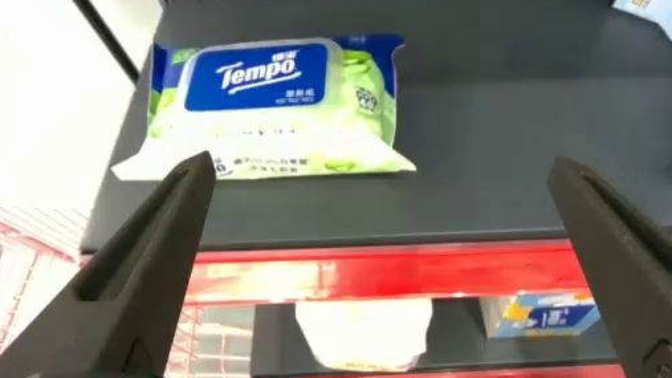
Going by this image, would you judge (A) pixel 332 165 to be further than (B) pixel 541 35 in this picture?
No

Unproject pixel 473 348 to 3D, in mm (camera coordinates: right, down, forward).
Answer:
(203, 235, 630)

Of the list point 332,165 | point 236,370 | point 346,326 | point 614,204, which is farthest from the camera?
point 236,370

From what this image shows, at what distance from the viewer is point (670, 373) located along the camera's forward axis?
0.235 feet

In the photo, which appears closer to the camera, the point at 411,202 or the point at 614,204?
the point at 614,204

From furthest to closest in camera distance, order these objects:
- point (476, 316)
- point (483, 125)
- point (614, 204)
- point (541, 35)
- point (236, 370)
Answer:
1. point (236, 370)
2. point (476, 316)
3. point (541, 35)
4. point (483, 125)
5. point (614, 204)

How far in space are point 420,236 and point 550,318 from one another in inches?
14.97

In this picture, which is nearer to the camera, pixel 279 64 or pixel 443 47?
pixel 279 64

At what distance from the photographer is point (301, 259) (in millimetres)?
282

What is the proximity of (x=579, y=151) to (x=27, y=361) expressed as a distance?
1.069 feet

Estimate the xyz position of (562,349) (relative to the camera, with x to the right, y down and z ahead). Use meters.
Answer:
(0.328, 0.233, 0.612)

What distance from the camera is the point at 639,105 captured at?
31.8 cm

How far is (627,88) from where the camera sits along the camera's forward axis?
1.078ft

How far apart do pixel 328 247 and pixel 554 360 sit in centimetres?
49.8

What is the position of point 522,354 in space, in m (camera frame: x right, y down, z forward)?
(0.271, 0.241, 0.616)

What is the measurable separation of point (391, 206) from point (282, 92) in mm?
104

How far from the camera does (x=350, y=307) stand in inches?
20.66

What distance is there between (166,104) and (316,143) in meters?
0.114

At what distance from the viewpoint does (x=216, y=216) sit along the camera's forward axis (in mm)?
304

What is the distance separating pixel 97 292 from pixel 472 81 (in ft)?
1.066

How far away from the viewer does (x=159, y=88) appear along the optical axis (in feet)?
1.131

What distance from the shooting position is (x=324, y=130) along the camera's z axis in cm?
27.0

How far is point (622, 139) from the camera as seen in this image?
303 millimetres
